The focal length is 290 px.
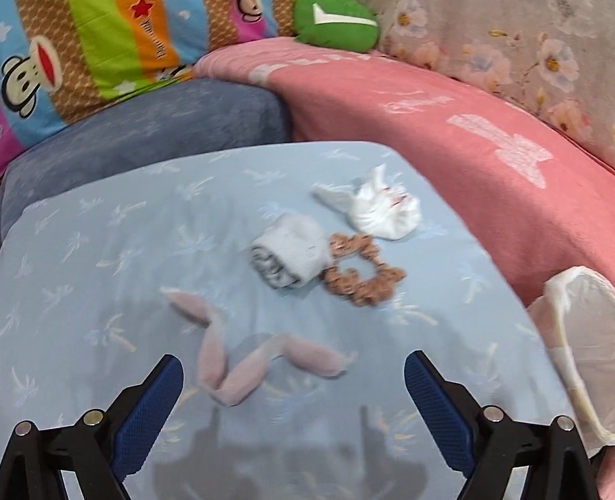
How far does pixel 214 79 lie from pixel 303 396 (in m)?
0.910

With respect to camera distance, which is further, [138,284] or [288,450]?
[138,284]

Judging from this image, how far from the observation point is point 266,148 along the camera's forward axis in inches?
16.32

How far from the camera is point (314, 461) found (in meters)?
0.150

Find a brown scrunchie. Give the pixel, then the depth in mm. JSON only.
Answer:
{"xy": [360, 274], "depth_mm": 259}

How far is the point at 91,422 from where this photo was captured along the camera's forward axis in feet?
0.177

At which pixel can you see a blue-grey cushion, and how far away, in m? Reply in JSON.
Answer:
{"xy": [156, 125], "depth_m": 0.530}

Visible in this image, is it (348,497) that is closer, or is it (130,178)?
(348,497)

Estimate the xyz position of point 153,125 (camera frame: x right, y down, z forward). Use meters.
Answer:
(-0.330, -0.281, 0.529)

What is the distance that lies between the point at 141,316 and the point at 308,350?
5.70 inches

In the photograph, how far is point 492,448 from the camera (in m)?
0.049

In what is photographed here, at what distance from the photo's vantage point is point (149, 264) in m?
0.252

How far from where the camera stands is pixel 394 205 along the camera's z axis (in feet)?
1.011

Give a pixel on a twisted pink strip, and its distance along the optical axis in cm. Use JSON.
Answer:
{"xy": [240, 366], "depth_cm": 16.9}

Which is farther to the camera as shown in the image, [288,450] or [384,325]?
[384,325]

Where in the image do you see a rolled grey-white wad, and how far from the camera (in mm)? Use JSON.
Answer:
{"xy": [290, 258], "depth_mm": 221}

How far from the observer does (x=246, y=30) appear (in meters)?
0.809

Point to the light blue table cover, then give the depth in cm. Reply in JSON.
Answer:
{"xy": [66, 295], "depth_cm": 21.9}

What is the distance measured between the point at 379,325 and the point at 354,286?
39 mm

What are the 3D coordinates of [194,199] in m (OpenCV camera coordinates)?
(-0.131, -0.061, 0.321)

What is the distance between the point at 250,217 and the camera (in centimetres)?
30.2

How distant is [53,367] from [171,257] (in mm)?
162
